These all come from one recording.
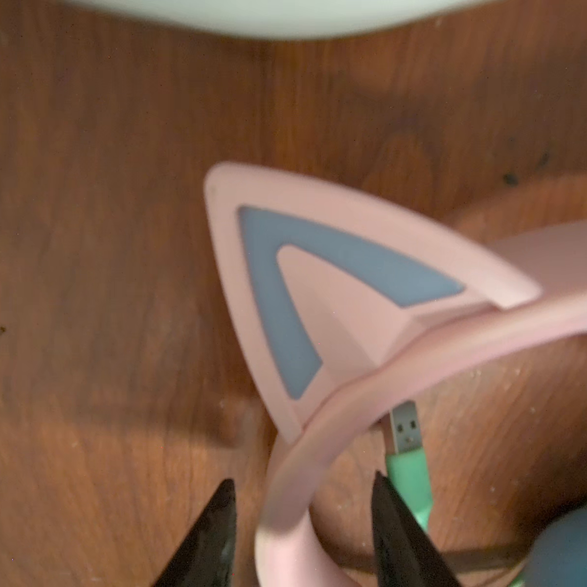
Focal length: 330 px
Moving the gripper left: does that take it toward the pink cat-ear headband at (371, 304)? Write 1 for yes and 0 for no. 0
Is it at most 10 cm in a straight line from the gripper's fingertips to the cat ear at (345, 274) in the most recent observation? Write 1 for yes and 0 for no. 1
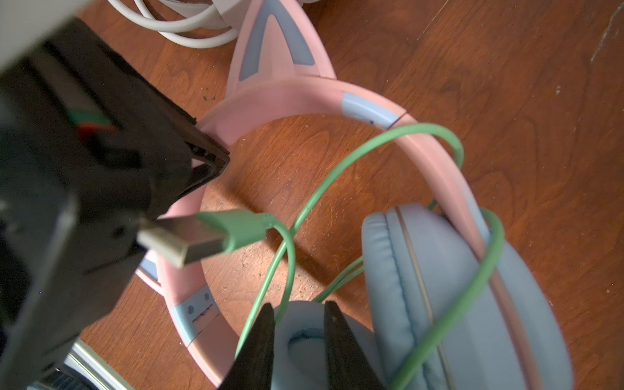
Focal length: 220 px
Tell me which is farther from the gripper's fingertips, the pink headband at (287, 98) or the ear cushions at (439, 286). the pink headband
